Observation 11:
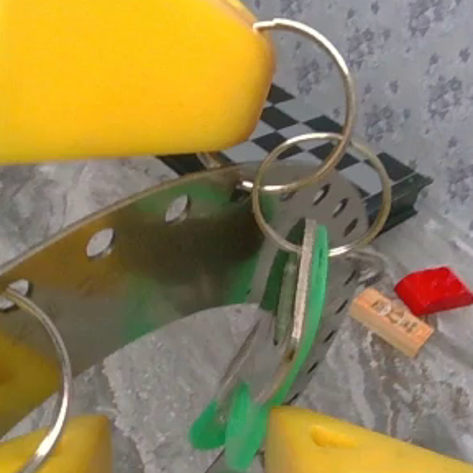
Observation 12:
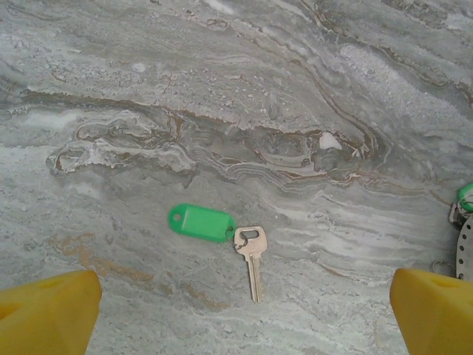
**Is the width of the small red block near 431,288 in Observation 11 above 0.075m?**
no

